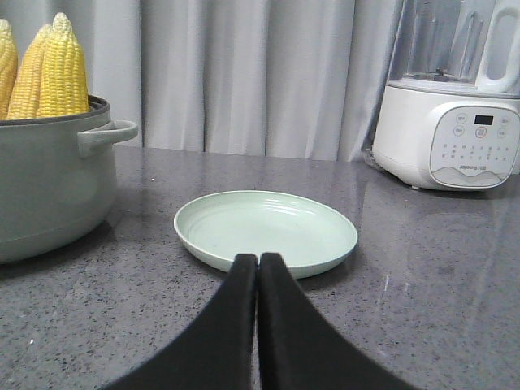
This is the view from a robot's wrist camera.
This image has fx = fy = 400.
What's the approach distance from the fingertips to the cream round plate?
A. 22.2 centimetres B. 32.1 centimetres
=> B. 32.1 centimetres
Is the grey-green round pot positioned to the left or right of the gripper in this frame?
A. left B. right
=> A. left
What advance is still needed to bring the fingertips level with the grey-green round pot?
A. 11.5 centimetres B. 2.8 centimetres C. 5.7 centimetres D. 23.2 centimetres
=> D. 23.2 centimetres
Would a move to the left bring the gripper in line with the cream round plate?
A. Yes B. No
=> A. Yes
